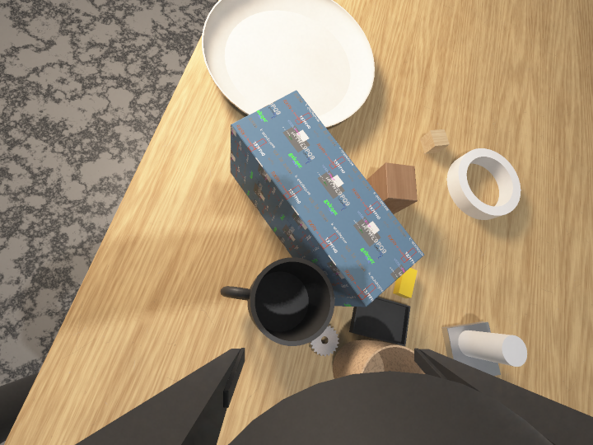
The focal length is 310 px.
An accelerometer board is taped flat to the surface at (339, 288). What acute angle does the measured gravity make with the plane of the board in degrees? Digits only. 0
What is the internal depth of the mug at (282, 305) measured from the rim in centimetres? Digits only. 7.7
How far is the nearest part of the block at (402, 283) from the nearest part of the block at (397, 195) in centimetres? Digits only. 7.1
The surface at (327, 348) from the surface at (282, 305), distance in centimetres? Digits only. 7.0
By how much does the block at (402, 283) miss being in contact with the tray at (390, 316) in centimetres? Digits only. 0.9
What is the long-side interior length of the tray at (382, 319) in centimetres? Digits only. 6.5
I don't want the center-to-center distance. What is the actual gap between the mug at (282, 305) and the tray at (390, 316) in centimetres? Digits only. 5.3
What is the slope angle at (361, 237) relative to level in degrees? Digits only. 0
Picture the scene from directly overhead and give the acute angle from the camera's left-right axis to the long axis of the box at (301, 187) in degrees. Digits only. 53
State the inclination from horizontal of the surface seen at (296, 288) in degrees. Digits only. 0
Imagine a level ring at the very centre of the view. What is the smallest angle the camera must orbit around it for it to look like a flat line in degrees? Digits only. 71
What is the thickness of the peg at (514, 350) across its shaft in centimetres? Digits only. 3.1
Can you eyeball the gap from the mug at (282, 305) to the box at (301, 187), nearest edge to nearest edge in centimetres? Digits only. 0.4
